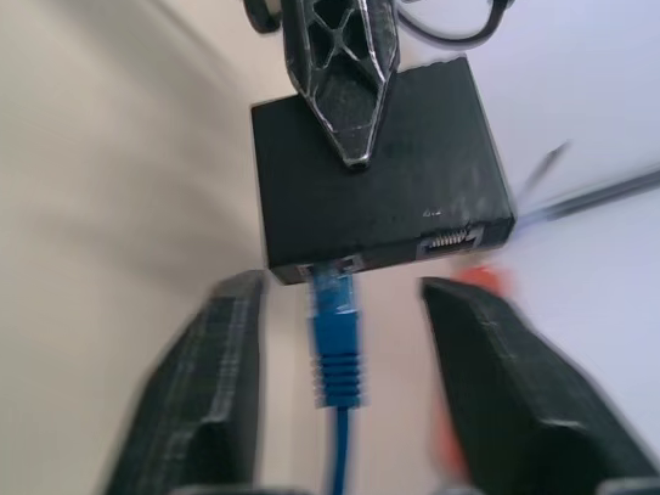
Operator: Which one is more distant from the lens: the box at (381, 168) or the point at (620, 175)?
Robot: point at (620, 175)
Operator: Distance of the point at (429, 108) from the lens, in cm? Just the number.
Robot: 11.5
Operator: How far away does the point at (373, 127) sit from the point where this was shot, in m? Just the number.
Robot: 0.112
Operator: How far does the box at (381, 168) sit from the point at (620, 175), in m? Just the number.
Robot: 0.807
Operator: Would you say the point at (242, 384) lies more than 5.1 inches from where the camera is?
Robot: nope
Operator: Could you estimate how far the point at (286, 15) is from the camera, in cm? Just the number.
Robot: 12.2
